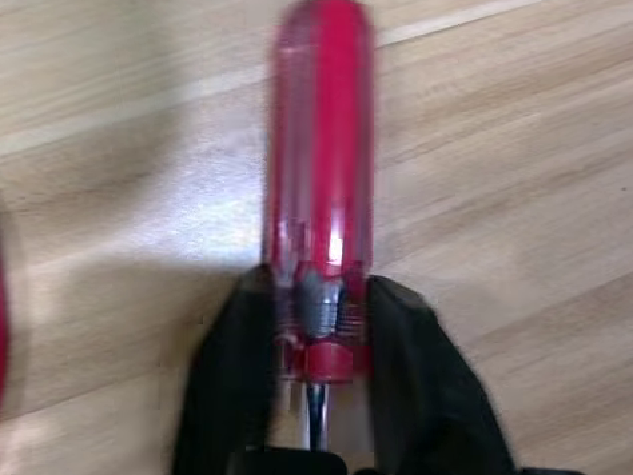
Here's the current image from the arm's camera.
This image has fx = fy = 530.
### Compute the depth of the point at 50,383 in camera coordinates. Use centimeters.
11.0

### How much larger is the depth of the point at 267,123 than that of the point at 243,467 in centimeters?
6.5

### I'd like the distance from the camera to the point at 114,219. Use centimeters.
11.7

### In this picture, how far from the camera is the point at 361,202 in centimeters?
11.1

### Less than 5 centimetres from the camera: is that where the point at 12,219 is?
No.

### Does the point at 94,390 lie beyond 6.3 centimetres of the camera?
Yes.

